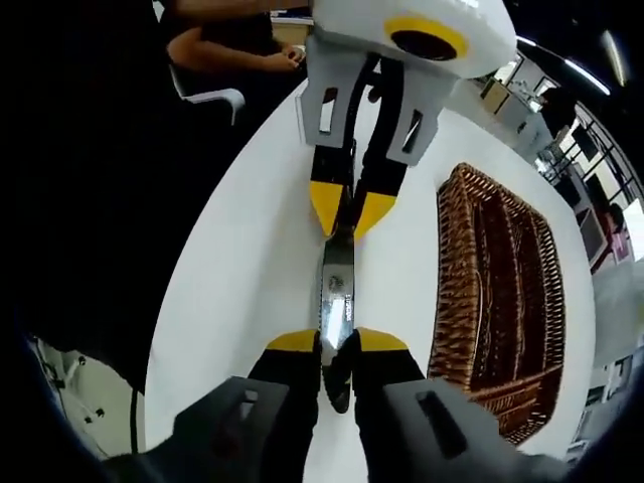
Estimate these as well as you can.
At what distance from the camera does the white chair at pixel [216, 97] appear?
A. 40 centimetres
B. 19 centimetres
A
Say the depth of the knife at pixel [337, 287].
A. 3 centimetres
B. 12 centimetres
C. 6 centimetres
B
Which is the far one, point [500, 290] or point [307, 103]?
A. point [307, 103]
B. point [500, 290]
B
Could you estimate how far point [373, 341] is from the camera?
A. 13 centimetres
B. 9 centimetres
B
Depth reading at point [211, 249]?
A. 16 centimetres
B. 27 centimetres
A
Need depth of point [226, 278] from the camera.
A. 9 centimetres
B. 15 centimetres
B
Work out how far point [474, 260] is from the camera's viewpoint.
A. 26 centimetres
B. 16 centimetres
B
Between the white chair at pixel [216, 97] and the knife at pixel [337, 287], how far is it?
A. 31 centimetres
B. 56 centimetres
B
